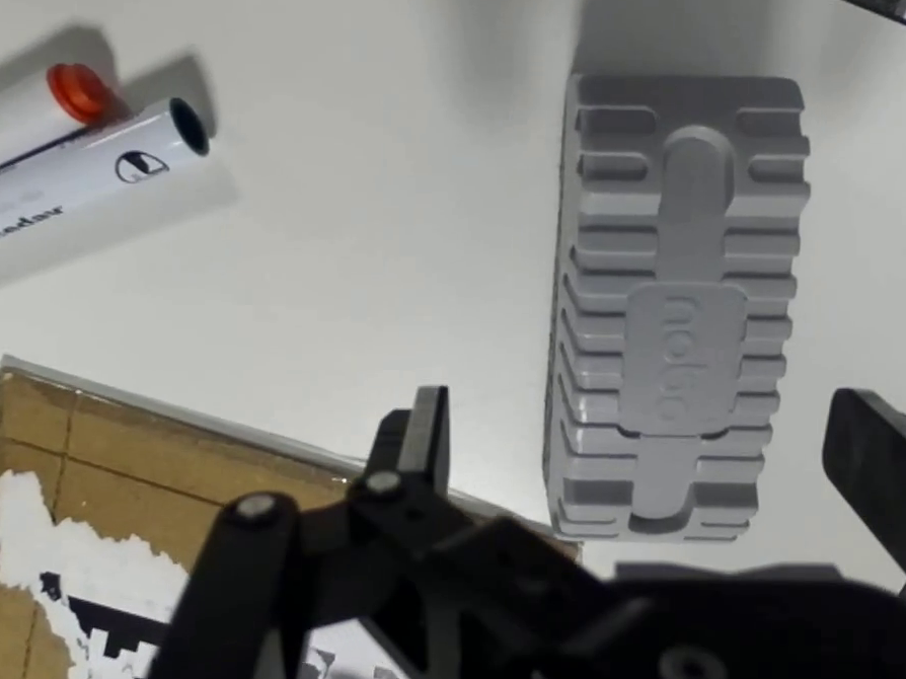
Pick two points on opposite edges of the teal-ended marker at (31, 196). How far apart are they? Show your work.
Physical span ≈ 1.8 cm
Opposite edges: (17, 160), (41, 222)
Span in the image = √((41 - 17)² + (222 - 160)²) = 66 px
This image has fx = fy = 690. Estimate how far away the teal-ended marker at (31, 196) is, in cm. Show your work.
Distance = focal length × physical span / span in the image = 690 × 1.8 / 66 = 18.8 cm
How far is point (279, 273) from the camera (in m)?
0.225
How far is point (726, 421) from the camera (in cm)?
18.0
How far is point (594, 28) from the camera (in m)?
0.201
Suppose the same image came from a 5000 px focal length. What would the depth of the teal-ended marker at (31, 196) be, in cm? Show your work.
Distance = focal length × physical span / span in the image = 5000 × 1.8 / 66 = 136.4 cm
